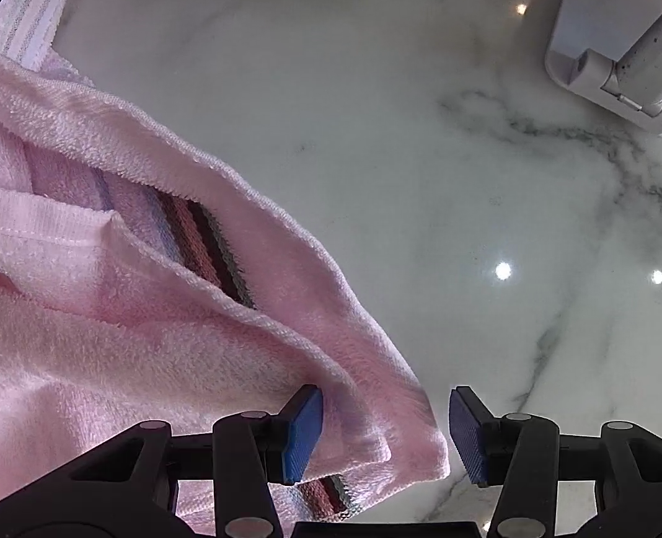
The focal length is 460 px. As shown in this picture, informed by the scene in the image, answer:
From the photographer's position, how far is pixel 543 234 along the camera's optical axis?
7.17 inches

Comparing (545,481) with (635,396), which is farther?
(635,396)

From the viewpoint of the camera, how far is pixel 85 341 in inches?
5.28

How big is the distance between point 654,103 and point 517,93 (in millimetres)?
61

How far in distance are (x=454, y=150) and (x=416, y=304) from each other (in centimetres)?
6.7

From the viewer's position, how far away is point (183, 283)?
135mm

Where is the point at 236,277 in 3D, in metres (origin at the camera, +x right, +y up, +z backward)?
(-0.032, -0.003, -0.155)

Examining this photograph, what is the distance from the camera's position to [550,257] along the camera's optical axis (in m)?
0.182

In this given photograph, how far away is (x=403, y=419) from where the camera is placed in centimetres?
14.7

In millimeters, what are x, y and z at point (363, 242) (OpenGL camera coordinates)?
(13, 11, -191)

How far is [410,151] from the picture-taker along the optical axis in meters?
0.188

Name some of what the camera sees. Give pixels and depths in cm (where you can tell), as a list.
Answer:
- table [452,178]: 18.6 cm
- white folding stand [638,23]

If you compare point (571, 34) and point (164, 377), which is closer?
point (164, 377)

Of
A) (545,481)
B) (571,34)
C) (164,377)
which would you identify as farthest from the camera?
(571,34)

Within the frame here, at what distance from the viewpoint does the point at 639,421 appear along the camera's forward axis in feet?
0.585

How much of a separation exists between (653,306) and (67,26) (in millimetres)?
340

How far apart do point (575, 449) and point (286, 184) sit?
15.2 cm

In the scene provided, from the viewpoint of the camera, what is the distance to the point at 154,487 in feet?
0.214
